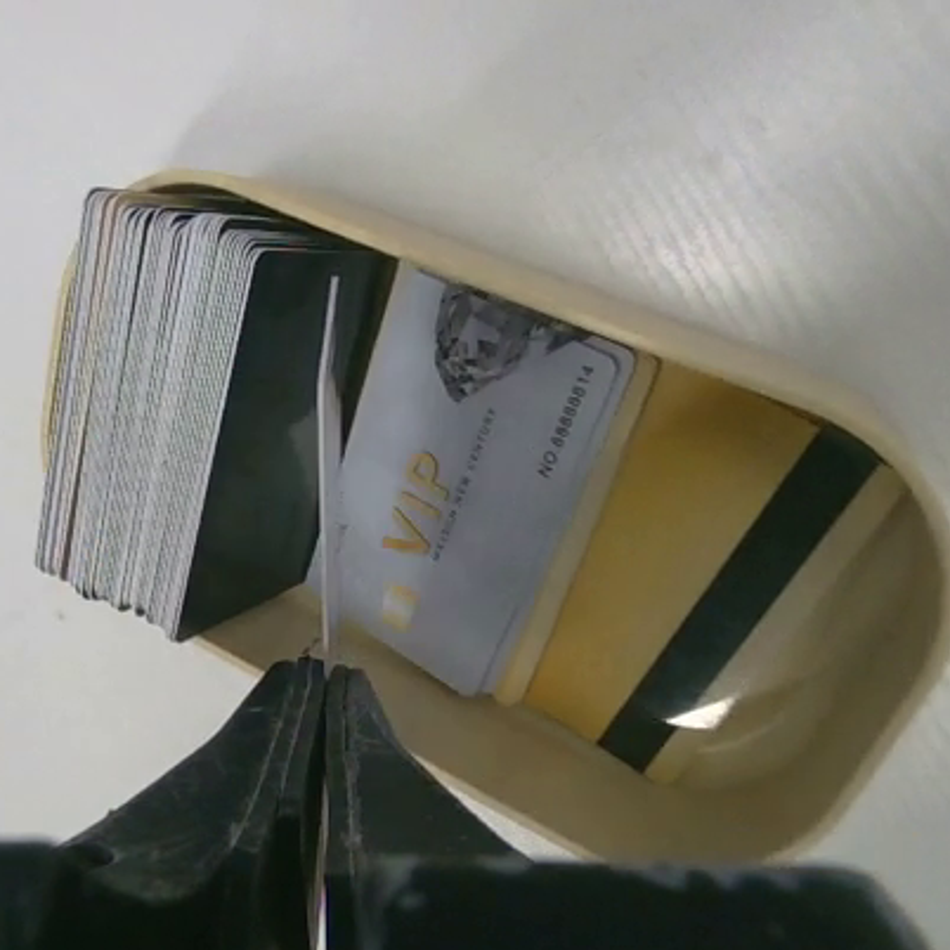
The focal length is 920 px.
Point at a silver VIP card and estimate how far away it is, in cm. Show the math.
Location: (483, 485)
Opposite edges: (394, 647), (521, 308)
Span in pixels = √((521 - 394)² + (647 - 308)²) = 362 px
Physical span ≈ 8.5 cm
Depth = focal length × physical span / span in pixels = 920 × 8.5 / 362 = 21.6 cm
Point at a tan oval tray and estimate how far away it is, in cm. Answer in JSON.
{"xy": [771, 804], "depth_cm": 18.6}
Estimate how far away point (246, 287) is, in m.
0.16
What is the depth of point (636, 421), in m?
0.18
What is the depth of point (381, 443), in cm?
20.8
